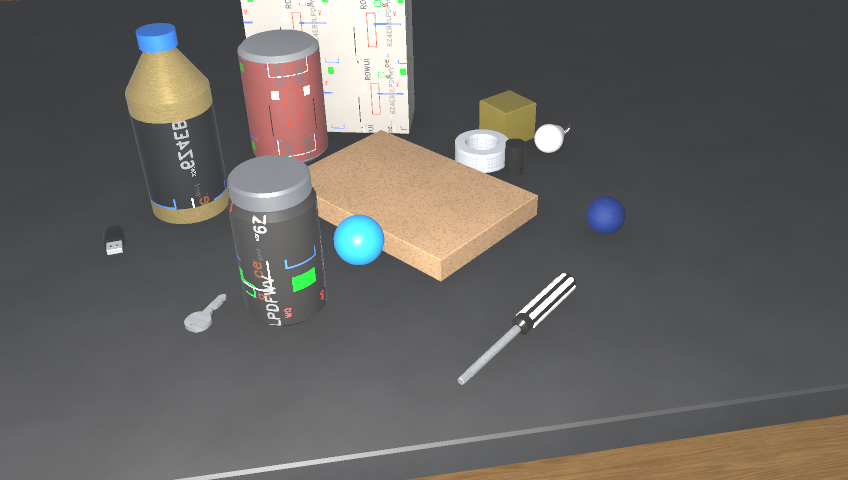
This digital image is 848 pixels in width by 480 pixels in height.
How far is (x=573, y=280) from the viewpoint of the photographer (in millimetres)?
623

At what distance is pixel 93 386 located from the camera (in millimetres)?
559

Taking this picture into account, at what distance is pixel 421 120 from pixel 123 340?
1.311 ft

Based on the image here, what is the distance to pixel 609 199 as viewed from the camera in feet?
2.23

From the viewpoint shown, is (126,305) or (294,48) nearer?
(126,305)

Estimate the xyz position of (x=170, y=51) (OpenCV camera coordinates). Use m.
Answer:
(-0.199, -0.148, 0.659)

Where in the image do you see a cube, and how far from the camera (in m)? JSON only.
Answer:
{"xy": [508, 115], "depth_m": 0.798}

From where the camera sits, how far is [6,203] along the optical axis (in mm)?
754

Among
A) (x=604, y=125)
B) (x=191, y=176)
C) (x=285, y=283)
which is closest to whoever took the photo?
(x=285, y=283)

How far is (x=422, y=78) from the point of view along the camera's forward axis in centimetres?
96.2

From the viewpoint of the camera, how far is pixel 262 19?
0.79 meters

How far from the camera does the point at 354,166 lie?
0.75 m

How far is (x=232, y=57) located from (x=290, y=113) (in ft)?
0.99

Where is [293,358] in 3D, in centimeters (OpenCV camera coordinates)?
(-9.0, 8.2, 57.8)

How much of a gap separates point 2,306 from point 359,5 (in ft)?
1.31

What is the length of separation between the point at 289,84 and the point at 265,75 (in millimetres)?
22

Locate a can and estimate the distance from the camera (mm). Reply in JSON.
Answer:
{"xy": [284, 94], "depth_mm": 755}

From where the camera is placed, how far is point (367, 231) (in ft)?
2.11

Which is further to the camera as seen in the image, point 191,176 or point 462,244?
point 191,176
